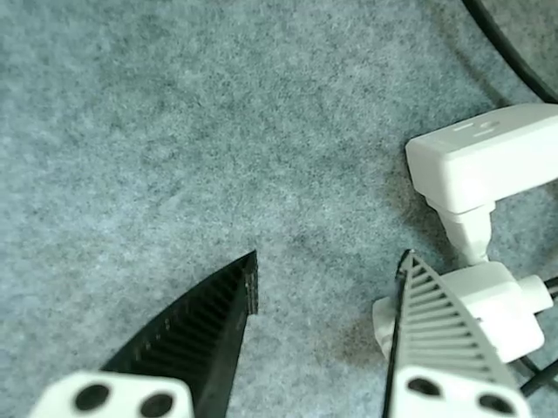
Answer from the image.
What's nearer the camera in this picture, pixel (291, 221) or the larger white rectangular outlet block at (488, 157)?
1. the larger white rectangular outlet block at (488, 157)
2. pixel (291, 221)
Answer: 1
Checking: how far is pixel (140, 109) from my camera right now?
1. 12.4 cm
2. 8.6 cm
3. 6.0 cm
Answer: 1
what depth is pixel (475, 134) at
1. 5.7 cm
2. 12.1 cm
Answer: 2
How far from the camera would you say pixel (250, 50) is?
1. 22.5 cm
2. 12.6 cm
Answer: 2
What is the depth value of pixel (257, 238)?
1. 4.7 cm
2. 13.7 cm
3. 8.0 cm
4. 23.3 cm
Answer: 2
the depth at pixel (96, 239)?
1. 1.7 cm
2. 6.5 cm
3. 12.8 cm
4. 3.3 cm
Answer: 3
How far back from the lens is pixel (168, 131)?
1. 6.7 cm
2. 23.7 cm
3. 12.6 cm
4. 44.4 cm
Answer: 3
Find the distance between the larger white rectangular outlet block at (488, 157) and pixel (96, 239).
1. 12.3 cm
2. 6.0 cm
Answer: 1
